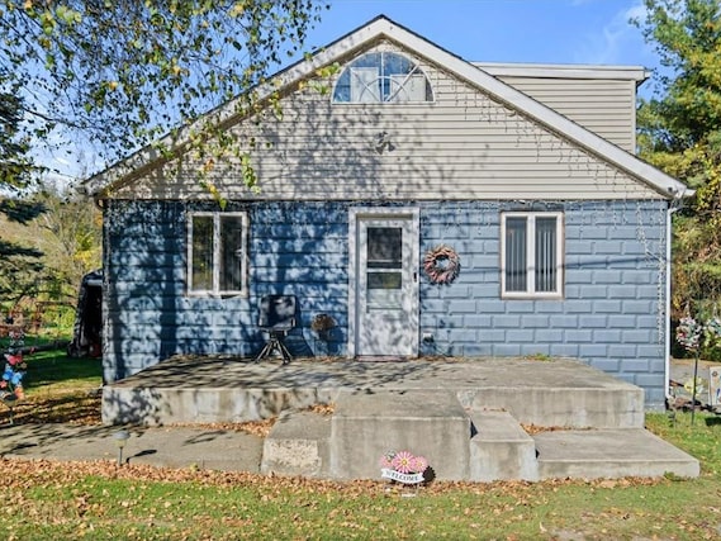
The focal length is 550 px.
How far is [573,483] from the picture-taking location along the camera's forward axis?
214 inches

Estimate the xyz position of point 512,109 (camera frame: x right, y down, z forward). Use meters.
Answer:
(2.46, -2.61, 8.88)

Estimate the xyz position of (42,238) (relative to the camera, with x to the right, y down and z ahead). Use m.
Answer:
(-13.34, -1.33, 23.06)

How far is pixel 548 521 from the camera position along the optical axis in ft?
14.9

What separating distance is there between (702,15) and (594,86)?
29.2ft

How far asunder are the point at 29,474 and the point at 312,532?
2993 mm

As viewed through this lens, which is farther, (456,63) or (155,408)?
(456,63)

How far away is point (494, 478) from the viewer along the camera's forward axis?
218 inches

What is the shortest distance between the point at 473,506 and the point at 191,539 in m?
2.40

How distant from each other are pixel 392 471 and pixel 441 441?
1.97ft

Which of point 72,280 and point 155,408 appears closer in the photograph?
point 155,408

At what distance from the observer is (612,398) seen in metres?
6.78

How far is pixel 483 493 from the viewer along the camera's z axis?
5215mm

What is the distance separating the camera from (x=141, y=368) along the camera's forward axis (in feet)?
29.3

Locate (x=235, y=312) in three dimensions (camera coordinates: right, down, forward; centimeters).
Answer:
(-205, 68, 898)

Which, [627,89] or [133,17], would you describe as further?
[627,89]

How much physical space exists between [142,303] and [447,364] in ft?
16.5

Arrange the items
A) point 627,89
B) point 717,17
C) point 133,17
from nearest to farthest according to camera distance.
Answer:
point 133,17, point 627,89, point 717,17

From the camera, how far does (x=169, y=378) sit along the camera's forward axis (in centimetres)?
747

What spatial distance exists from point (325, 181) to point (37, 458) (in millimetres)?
5463

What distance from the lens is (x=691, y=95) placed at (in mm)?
16184

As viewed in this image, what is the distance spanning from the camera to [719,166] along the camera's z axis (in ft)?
48.7

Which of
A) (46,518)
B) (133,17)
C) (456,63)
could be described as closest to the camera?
(46,518)
